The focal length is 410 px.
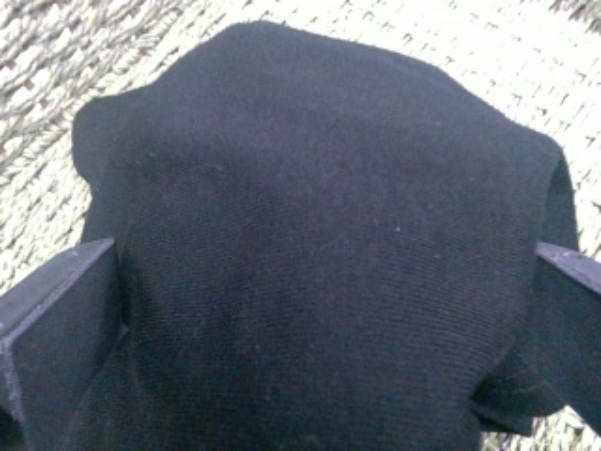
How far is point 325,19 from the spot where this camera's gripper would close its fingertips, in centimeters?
11.6

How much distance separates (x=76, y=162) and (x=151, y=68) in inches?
2.33

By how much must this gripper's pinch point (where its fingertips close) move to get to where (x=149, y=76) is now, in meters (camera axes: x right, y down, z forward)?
(-0.064, -0.068, 0.052)

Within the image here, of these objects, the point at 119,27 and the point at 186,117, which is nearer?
the point at 186,117

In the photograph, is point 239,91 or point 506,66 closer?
point 239,91

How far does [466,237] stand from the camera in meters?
0.062

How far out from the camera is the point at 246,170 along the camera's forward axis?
7.0 cm

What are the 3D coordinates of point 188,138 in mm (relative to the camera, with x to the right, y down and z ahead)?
(-19, -15, 69)

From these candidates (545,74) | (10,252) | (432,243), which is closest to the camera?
(432,243)

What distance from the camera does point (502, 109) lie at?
17.0cm

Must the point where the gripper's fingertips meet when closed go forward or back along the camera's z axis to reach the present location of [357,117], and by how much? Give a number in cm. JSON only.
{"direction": "back", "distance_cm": 3.5}

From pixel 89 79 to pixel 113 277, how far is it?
11.4cm

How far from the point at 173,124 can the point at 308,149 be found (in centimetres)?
2.5

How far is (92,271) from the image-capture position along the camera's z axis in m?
0.069

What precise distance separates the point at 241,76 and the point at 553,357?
0.259 feet

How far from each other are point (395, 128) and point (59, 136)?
136mm

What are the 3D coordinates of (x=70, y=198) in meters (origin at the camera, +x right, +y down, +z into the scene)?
(-0.086, -0.010, 0.147)

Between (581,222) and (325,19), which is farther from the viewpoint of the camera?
(325,19)

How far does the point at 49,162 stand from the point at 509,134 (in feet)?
0.506

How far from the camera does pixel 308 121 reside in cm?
7.6

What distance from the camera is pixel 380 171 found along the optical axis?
72 mm

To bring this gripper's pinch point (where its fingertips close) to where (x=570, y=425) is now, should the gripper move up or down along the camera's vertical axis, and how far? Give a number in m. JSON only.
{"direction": "down", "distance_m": 0.055}

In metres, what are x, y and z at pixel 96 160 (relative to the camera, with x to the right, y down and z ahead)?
(-0.061, -0.019, 0.118)

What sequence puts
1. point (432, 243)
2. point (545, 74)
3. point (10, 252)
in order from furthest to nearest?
point (545, 74), point (10, 252), point (432, 243)

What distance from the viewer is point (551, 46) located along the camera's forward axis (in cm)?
18.0

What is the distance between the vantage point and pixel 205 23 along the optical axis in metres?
0.173

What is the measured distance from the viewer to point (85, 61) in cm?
14.7
